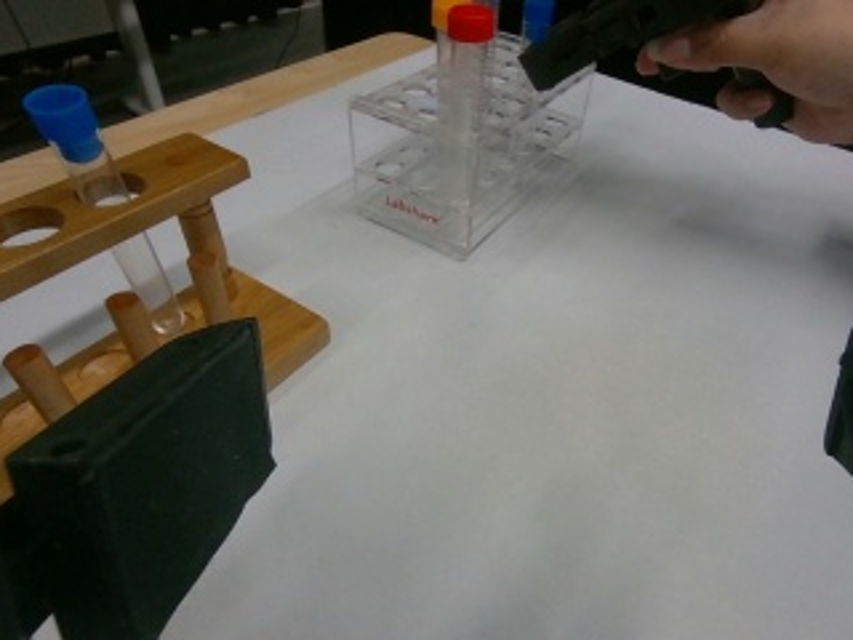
> How far should the jaws open to grab the blue cap at pixel (59, 108)? Use a full sentence.
The blue cap at pixel (59, 108) measures 16 millimeters across.
> Guess how far the blue cap at pixel (59, 108) is from the lens. Use a full sentence.
The z-distance from the camera to the blue cap at pixel (59, 108) is 179 millimeters.
